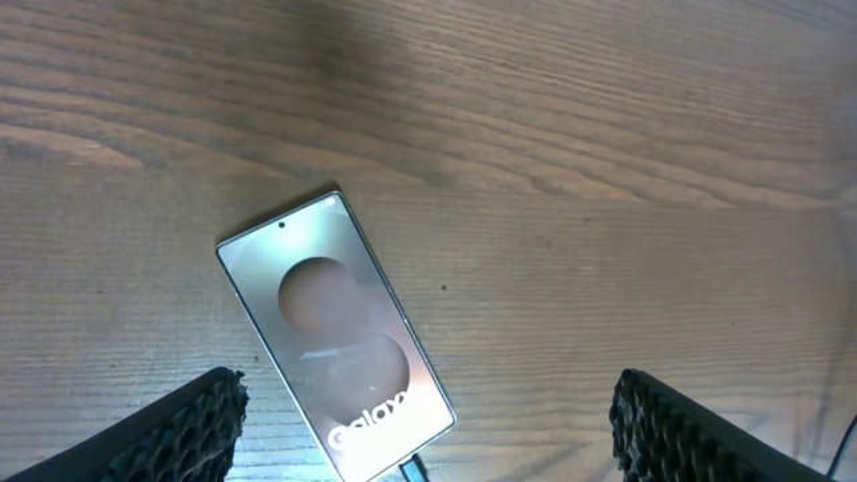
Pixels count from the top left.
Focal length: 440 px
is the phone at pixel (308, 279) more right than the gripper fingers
no
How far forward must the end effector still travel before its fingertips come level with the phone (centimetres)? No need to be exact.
15 cm
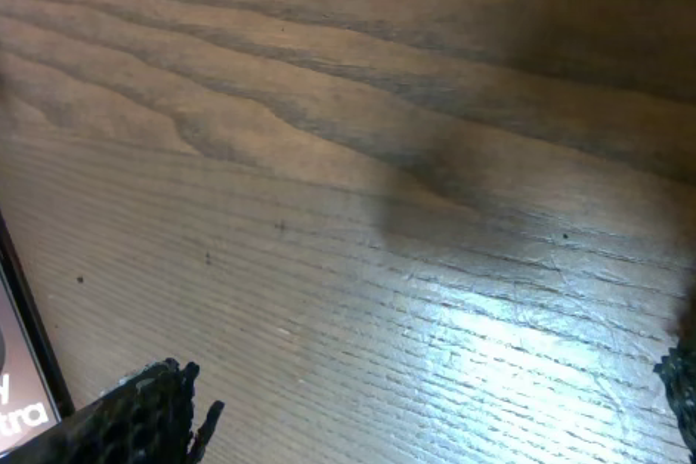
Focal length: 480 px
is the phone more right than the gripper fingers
no
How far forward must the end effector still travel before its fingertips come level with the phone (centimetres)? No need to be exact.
10 cm
